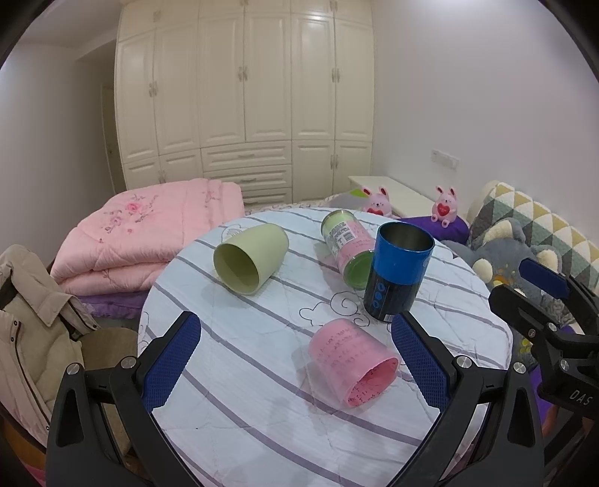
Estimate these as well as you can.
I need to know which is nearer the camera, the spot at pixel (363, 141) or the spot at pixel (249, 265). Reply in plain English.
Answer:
Comparing the spot at pixel (363, 141) and the spot at pixel (249, 265), the smaller distance from the camera belongs to the spot at pixel (249, 265).
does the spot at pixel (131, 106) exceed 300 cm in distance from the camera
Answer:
no
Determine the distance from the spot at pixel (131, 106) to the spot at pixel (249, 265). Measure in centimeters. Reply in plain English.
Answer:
The Euclidean distance from the spot at pixel (131, 106) to the spot at pixel (249, 265) measures 213.3 cm.
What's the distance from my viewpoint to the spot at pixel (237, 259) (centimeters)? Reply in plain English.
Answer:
The distance between the lens and the spot at pixel (237, 259) is 33.9 cm.
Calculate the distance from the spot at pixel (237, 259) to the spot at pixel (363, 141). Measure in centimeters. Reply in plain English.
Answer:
The spot at pixel (237, 259) and the spot at pixel (363, 141) are 209.6 cm apart.
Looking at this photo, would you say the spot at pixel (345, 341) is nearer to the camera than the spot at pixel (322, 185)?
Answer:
yes
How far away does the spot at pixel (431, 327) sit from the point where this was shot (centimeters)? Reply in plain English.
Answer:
The picture puts the spot at pixel (431, 327) at a depth of 24.4 cm.
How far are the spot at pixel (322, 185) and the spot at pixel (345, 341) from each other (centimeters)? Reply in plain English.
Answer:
The segment joining the spot at pixel (322, 185) and the spot at pixel (345, 341) has a length of 210.4 cm.
